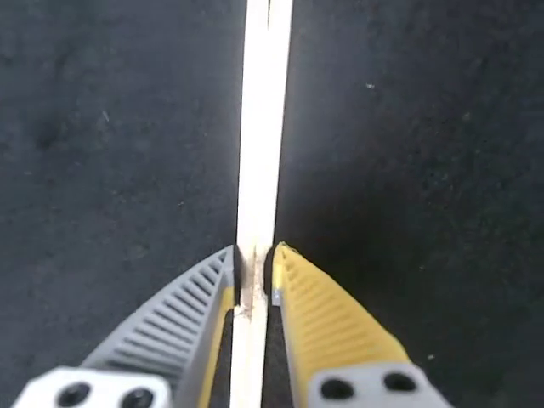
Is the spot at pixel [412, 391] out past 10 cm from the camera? no
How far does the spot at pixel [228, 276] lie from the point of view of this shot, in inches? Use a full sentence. The estimated depth of the spot at pixel [228, 276] from the camera is 4.6 in.
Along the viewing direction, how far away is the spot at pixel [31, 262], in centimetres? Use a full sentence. From the viewpoint of this photo, the spot at pixel [31, 262] is 12.4 cm away.
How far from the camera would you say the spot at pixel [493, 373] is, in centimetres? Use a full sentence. In camera coordinates, the spot at pixel [493, 373] has a depth of 15.2 cm.
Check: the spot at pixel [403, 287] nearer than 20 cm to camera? yes
